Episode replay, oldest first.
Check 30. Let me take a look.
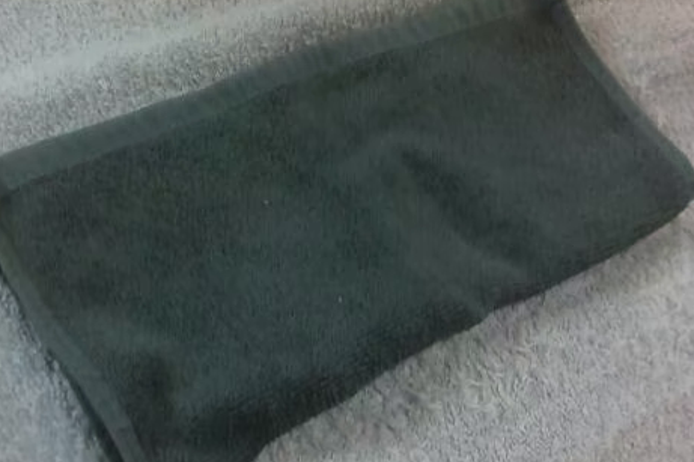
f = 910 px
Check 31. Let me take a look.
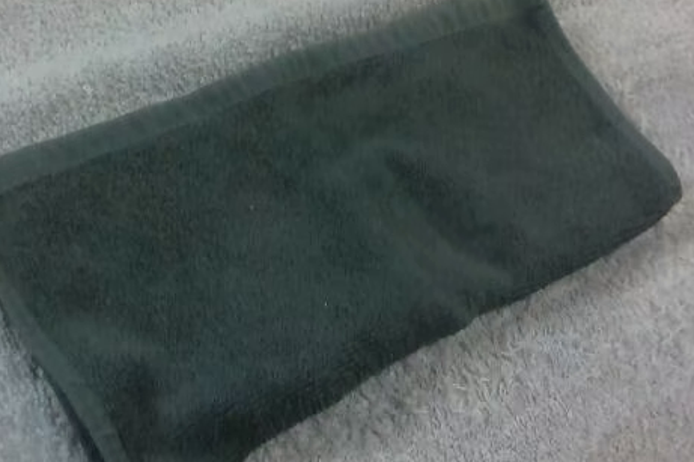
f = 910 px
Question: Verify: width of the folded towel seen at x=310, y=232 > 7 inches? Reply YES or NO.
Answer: NO

